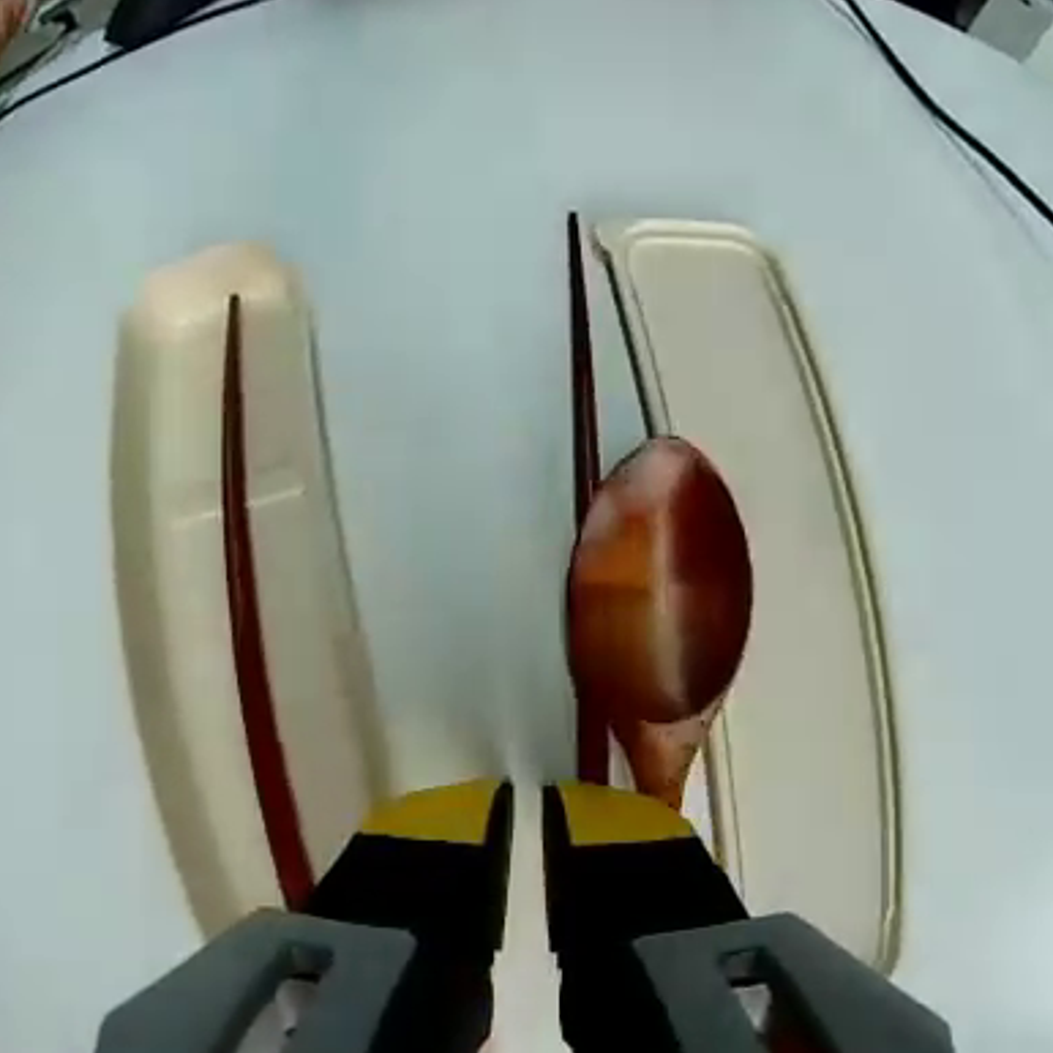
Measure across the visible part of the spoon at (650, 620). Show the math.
Physical size ≈ 3.8 cm
Opposite edges: (568, 620), (751, 620)
Size in pixels = 751 - 568 = 183 px
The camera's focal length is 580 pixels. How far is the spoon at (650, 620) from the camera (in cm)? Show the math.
Distance from the camera = focal length · physical size / size in pixels = 580 · 3.8 / 183 = 12.0 cm
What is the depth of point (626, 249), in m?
0.16
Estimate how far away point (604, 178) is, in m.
0.16
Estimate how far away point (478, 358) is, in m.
0.14
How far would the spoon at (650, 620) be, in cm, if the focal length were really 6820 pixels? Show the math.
Distance from the camera = focal length · physical size / size in pixels = 6820 · 3.8 / 183 = 141.6 cm
